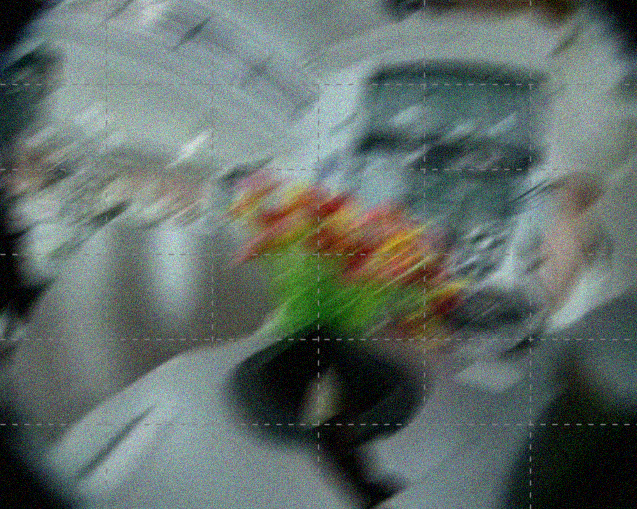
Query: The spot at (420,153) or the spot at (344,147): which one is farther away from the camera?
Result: the spot at (344,147)
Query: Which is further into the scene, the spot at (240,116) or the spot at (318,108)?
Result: the spot at (318,108)
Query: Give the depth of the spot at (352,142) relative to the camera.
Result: 2.49 m
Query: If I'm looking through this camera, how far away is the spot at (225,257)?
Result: 0.49 m
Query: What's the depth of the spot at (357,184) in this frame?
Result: 2.74 m
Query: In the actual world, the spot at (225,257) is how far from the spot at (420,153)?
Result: 2.95 m
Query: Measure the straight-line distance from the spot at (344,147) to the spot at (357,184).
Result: 0.71 m
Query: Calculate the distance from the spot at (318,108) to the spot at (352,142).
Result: 1.28 m
